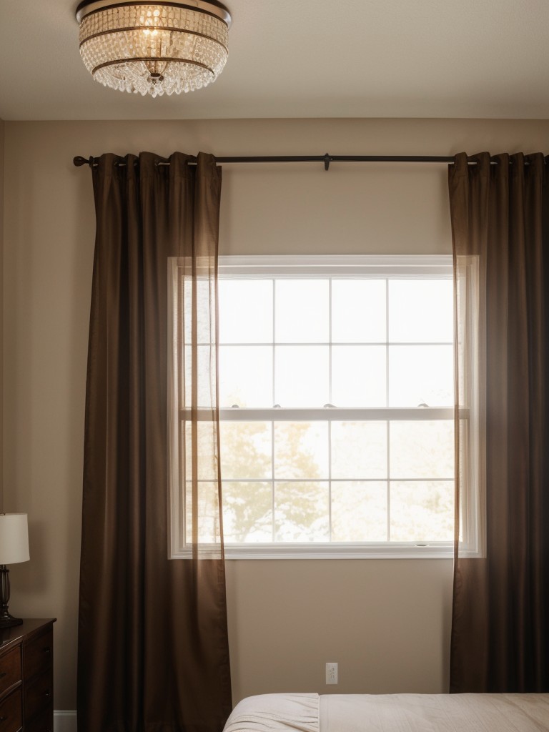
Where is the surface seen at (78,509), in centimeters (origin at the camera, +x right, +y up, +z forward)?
(-98, -72, 339)

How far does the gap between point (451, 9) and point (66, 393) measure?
7.96ft

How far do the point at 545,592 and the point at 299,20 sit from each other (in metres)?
2.77

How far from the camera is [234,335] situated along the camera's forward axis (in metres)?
3.52

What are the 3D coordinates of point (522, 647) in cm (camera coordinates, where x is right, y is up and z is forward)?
(116, -132, 318)

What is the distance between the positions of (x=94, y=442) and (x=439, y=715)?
192cm

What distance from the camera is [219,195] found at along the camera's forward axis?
339cm

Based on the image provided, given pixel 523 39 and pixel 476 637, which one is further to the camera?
pixel 476 637

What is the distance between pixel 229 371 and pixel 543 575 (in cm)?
183

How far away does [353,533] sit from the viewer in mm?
3451

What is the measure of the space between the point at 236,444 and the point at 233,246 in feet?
3.31

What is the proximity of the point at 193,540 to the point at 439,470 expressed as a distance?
50.7 inches

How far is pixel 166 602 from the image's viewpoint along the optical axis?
324cm

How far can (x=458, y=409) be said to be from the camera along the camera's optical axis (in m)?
3.28

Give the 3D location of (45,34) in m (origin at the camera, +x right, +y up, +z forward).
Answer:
(-0.88, 1.28, 2.61)

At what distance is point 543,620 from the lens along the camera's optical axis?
3.22m

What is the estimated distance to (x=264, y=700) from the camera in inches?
92.7

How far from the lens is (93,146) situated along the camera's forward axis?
3.47 m

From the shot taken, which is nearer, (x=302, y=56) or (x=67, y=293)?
(x=302, y=56)

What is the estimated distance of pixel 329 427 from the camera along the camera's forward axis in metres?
3.49
